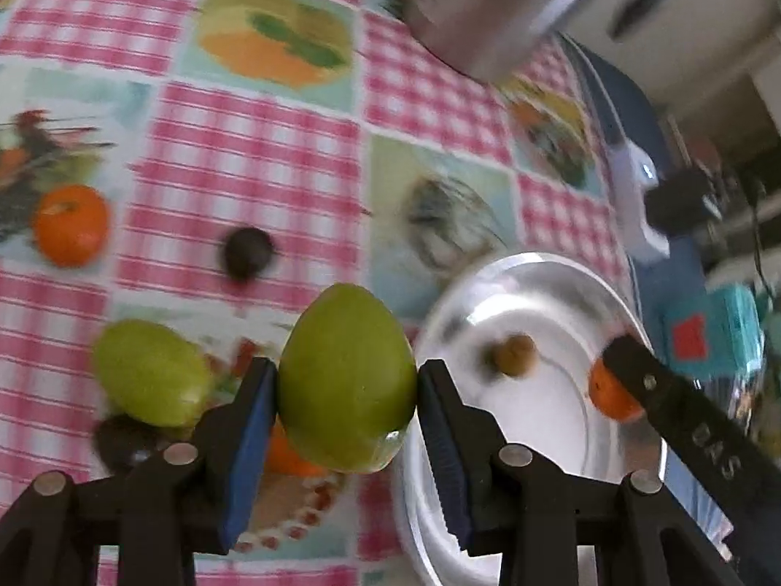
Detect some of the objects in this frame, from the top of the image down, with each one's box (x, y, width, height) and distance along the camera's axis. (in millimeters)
white power strip: [607, 139, 62, 125]; 356 mm
dark round fruit: [222, 226, 54, 56]; 197 mm
small brown fruit: [491, 334, 47, 44]; 234 mm
dark round fruit: [92, 415, 79, 60]; 146 mm

